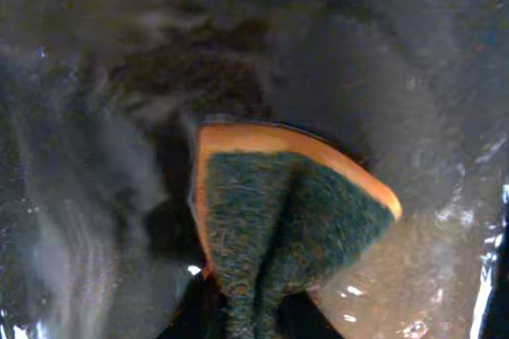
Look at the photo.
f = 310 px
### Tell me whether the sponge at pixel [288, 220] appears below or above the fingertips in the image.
above

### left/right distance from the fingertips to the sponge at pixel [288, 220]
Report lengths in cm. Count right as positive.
1.2

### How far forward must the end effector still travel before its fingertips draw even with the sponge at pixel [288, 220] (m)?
0.009

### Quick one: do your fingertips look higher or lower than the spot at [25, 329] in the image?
higher

